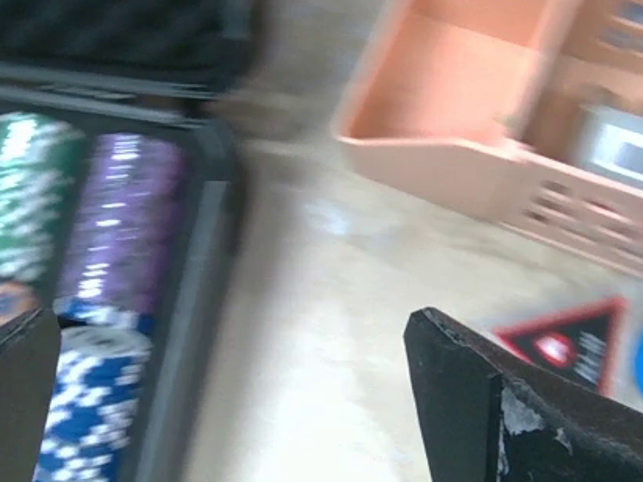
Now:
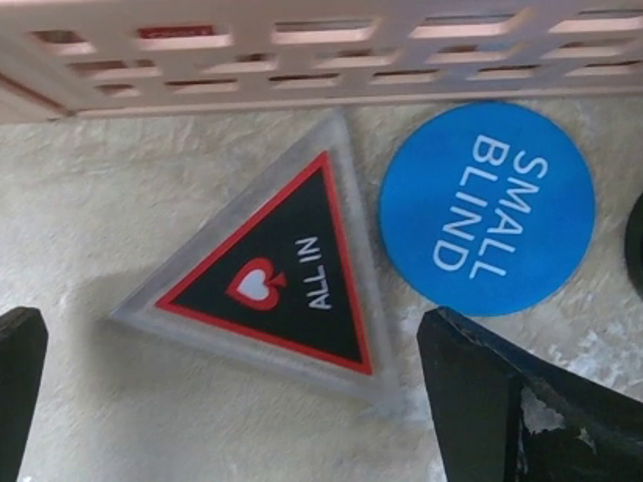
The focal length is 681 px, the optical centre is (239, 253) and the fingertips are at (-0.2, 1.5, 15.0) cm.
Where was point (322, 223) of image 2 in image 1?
[601, 332]
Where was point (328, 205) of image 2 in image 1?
[609, 325]
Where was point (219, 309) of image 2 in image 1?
[527, 351]
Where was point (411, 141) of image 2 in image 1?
out of view
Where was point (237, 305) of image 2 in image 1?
[538, 353]
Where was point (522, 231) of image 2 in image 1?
out of view
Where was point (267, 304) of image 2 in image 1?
[555, 361]
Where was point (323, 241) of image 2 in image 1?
[600, 343]
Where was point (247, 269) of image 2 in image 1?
[550, 337]
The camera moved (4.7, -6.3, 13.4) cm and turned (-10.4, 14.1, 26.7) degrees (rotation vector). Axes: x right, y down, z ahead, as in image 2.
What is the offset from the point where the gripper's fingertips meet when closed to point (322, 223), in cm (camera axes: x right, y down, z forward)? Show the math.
Match in image 1: (601, 332)
Lens distortion: small
Without the rotation = (601, 332) rotated by (10.4, -14.1, -26.7) degrees = (386, 89)
Disparity in y = 89 − 223 = -134 px
Pixels from centre = 89 − 253 = -164 px
Depth = (focal length × move down − pixels from centre × move ahead) ÷ disparity = (681 × (-6.3) − (-164) × 13.4) ÷ (-134) = (-4290.3 − (-2197.6)) ÷ (-134) = -2092.7 ÷ (-134) = 15.6 cm
Right of the camera = (x − centre x) × depth ÷ focal length = (322 − 239) × 15.6 ÷ 681 = 1.9 cm
Down from the camera = (y − centre y) × depth ÷ focal length = (223 − 253) × 15.6 ÷ 681 = -0.7 cm
Offset = (right, down, depth) − fingertips = (1.9, -0.7, 15.6) − (-0.2, 1.5, 15.0) = (2.1, -2.2, 0.6) cm
Between the fingers? no
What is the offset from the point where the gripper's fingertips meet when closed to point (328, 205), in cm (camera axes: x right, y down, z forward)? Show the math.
Match in image 1: (609, 325)
Lens distortion: small
Without the rotation = (609, 325) rotated by (10.4, -14.1, -26.7) degrees = (390, 80)
Disparity in y = 80 − 205 = -125 px
Pixels from centre = 80 − 253 = -173 px
Depth = (focal length × move down − pixels from centre × move ahead) ÷ disparity = (681 × (-6.3) − (-173) × 13.4) ÷ (-125) = (-4290.3 − (-2318.2)) ÷ (-125) = -1972.1 ÷ (-125) = 15.8 cm
Right of the camera = (x − centre x) × depth ÷ focal length = (328 − 239) × 15.8 ÷ 681 = 2.1 cm
Down from the camera = (y − centre y) × depth ÷ focal length = (205 − 253) × 15.8 ÷ 681 = -1.1 cm
Offset = (right, down, depth) − fingertips = (2.1, -1.1, 15.8) − (-0.2, 1.5, 15.0) = (2.3, -2.6, 0.8) cm
Between the fingers? no
